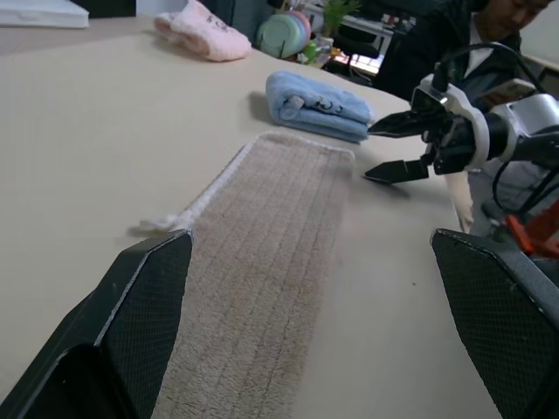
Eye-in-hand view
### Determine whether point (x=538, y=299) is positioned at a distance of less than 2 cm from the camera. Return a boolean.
False

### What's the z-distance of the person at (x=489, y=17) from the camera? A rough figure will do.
115 cm

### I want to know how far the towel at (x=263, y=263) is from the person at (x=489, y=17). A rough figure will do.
136 cm

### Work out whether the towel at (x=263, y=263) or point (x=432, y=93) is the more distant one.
Point (x=432, y=93)

